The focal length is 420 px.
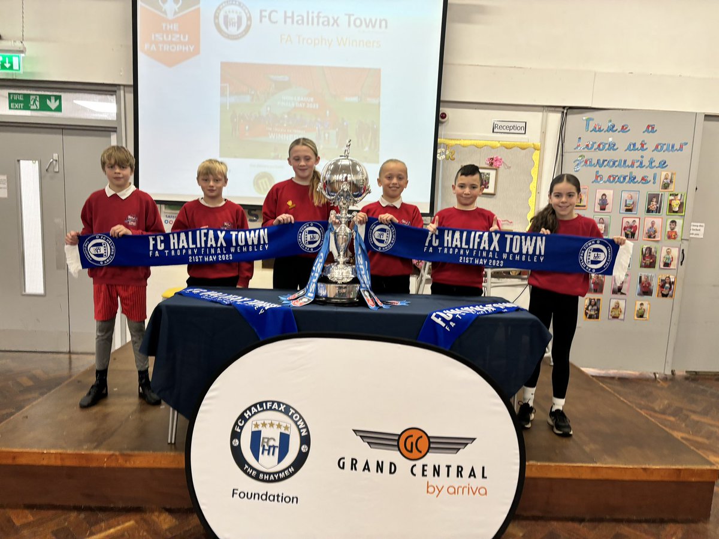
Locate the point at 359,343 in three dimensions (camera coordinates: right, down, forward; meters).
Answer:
(0.00, 0.23, 1.30)

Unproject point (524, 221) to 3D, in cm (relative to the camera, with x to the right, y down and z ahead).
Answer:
(148, -43, 377)

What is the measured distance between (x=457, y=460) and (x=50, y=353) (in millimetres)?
4099

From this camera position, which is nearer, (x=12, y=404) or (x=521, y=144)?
(x=12, y=404)

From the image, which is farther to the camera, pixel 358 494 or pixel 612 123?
pixel 612 123

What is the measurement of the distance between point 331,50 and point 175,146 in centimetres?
153

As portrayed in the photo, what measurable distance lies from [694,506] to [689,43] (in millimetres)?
3812

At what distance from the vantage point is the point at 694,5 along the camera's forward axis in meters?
3.59

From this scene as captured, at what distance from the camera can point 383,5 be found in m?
3.41

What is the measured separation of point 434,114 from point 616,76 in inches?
64.0

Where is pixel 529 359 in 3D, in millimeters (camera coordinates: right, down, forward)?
(640, 339, 1576)

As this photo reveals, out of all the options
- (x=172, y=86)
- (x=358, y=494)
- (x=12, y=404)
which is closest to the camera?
(x=358, y=494)

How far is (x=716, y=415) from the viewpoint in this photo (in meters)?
2.97

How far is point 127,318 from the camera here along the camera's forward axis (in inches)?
82.5

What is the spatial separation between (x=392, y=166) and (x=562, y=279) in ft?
3.19

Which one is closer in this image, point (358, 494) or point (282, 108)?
point (358, 494)

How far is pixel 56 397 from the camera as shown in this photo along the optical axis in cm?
212

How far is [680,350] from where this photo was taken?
396cm

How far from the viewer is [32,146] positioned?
375 cm

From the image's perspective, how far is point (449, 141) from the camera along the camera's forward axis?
3645mm

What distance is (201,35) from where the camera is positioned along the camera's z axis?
11.2 feet

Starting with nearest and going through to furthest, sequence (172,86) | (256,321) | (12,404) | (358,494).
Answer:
(358,494) < (256,321) < (12,404) < (172,86)

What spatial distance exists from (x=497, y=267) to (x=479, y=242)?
152 millimetres
